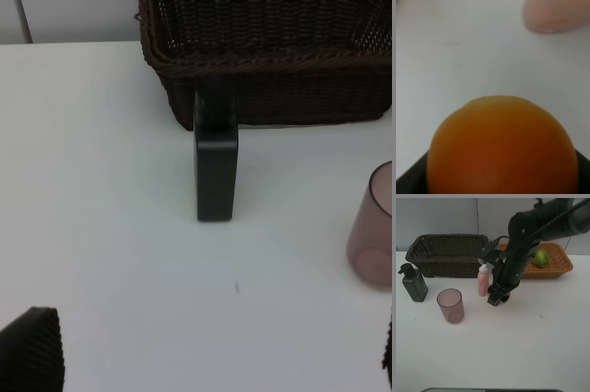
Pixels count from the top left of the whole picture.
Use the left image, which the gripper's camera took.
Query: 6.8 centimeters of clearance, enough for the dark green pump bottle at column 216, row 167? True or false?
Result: true
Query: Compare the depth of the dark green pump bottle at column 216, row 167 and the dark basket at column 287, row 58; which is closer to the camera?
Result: the dark green pump bottle
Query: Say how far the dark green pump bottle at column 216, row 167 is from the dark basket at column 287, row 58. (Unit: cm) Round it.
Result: 14 centimeters
